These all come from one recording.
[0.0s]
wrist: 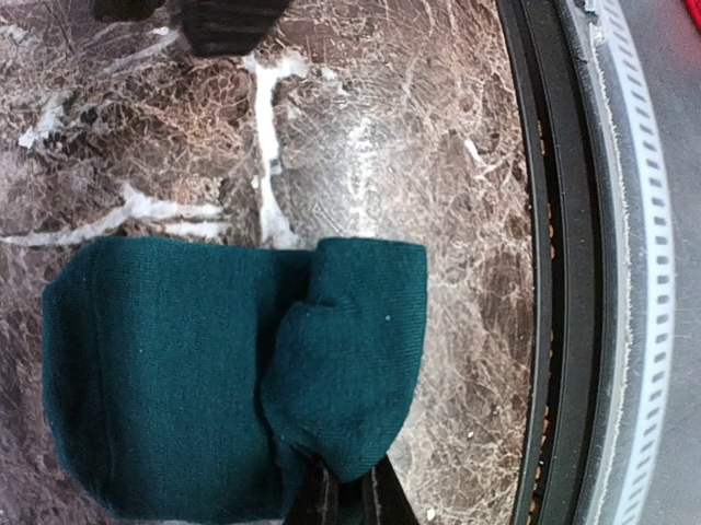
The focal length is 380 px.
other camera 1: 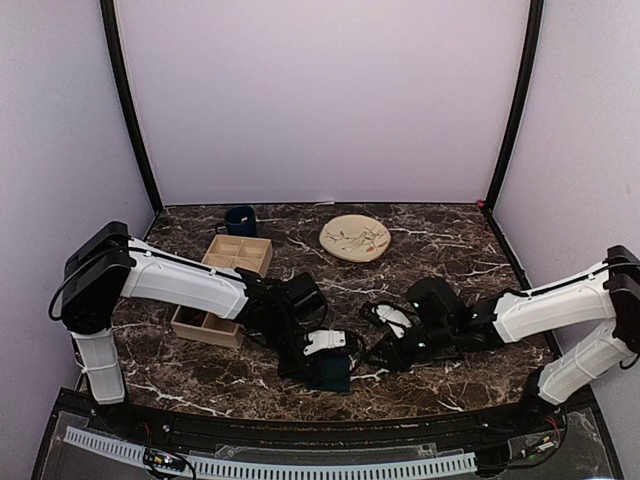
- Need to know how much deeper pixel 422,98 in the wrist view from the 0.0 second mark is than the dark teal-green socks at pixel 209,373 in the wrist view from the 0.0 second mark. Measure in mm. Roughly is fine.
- Pixel 422,98 in the wrist view from the 0.0 second mark sits 32 millimetres further back.
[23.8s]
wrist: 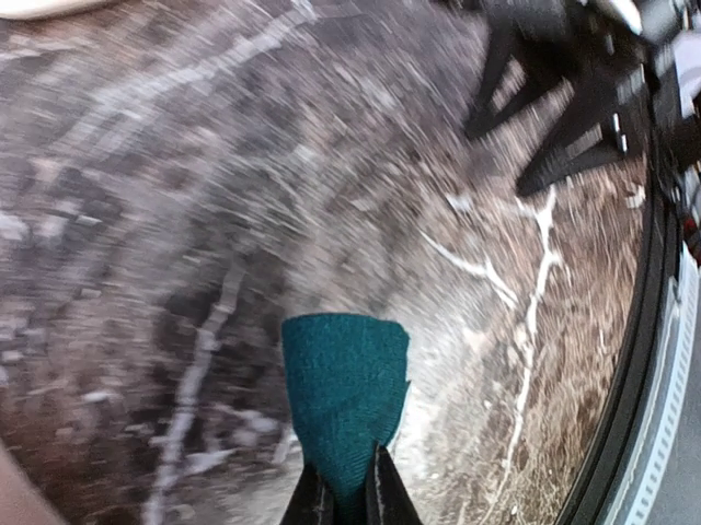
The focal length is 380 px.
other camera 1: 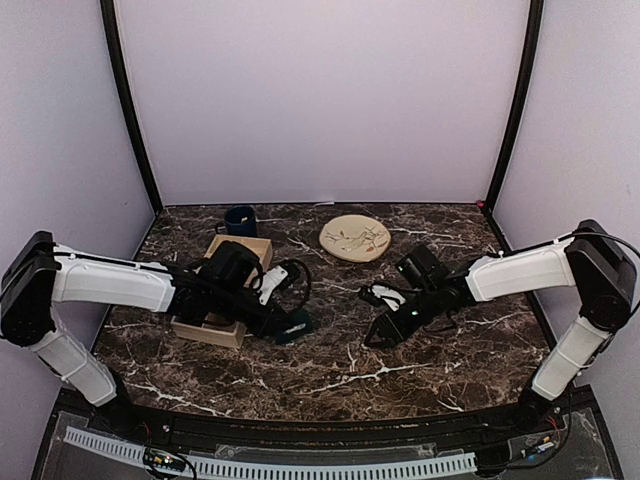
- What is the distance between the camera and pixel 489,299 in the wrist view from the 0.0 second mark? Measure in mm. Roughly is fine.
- About 123 millimetres.
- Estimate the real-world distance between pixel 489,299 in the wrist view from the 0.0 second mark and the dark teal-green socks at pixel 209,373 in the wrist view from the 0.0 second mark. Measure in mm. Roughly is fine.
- About 93 millimetres.
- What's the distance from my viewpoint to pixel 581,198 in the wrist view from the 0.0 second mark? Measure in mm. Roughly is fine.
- Pixel 581,198 in the wrist view from the 0.0 second mark sits about 141 millimetres away.
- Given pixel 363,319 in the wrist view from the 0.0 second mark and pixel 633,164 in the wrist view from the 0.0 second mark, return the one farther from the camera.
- That would be pixel 633,164 in the wrist view from the 0.0 second mark.
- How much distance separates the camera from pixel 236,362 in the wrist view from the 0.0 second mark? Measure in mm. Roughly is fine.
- Depth: 90 millimetres.
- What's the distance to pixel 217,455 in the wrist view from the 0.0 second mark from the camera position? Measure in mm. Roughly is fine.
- It's roughly 86 millimetres from the lens.
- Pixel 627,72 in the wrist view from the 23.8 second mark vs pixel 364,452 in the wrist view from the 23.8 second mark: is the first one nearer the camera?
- No
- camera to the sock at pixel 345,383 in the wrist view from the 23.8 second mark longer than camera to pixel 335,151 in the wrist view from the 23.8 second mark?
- No
